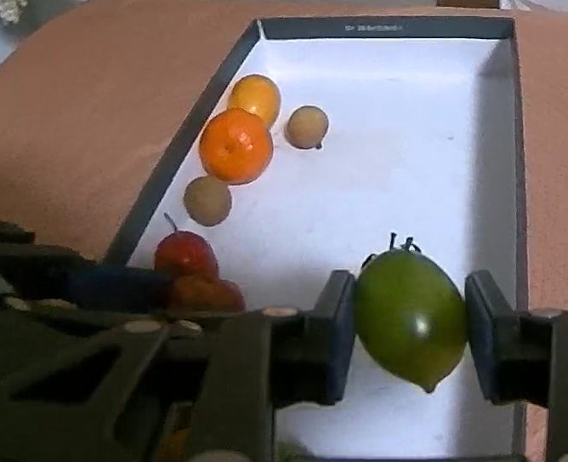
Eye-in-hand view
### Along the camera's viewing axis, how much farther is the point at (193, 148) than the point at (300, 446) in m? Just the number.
0.107

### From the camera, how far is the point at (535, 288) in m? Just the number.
0.265

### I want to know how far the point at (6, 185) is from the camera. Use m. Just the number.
0.386

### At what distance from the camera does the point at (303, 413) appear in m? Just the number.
0.244

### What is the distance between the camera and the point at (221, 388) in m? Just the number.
0.078

